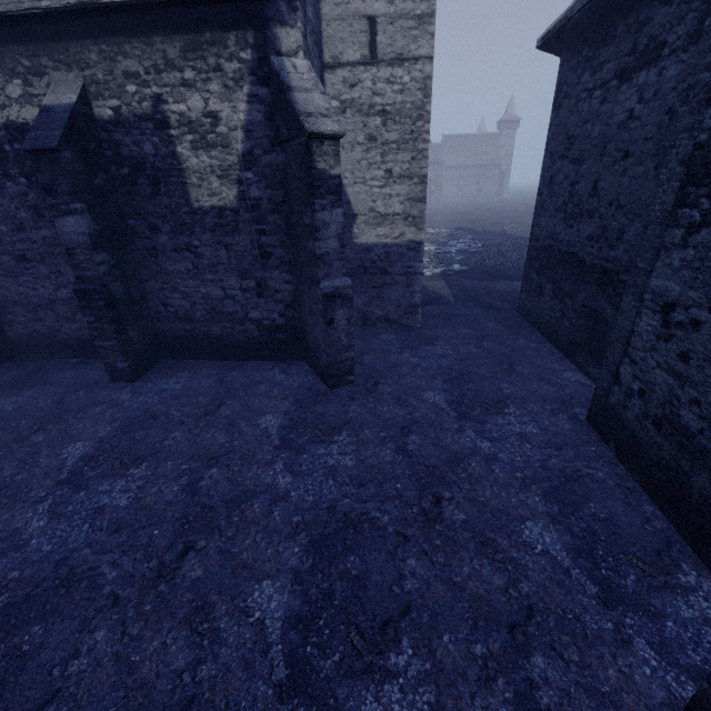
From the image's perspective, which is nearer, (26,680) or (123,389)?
(26,680)

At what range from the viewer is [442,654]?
132 inches

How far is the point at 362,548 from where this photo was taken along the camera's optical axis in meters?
4.37

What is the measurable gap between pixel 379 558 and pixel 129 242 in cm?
833

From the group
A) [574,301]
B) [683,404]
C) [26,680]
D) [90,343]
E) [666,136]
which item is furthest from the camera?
[90,343]

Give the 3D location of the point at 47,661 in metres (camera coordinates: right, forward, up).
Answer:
(-2.97, 3.42, -2.94)

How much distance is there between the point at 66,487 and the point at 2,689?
2.72m

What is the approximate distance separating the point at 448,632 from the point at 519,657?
25.6 inches

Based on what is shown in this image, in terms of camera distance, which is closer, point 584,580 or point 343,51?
point 584,580

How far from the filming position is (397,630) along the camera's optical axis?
3561mm

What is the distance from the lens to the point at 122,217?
787 centimetres

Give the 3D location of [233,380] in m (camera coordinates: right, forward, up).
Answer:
(-2.83, 8.28, -0.58)

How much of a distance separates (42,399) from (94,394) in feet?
3.55

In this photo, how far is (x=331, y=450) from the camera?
6.00 metres

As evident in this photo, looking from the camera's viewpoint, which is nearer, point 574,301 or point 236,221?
point 236,221

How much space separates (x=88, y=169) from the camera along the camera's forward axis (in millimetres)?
6973

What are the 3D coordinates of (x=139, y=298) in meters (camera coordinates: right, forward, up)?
(-5.16, 8.49, 1.37)

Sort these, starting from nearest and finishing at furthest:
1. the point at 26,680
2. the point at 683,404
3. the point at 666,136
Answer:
the point at 26,680 < the point at 683,404 < the point at 666,136

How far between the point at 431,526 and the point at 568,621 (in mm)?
1621

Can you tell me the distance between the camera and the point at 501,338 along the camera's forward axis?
9961mm

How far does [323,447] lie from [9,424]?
20.7ft

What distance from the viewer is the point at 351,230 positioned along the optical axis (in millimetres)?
9875

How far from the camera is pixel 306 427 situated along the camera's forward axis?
660 cm
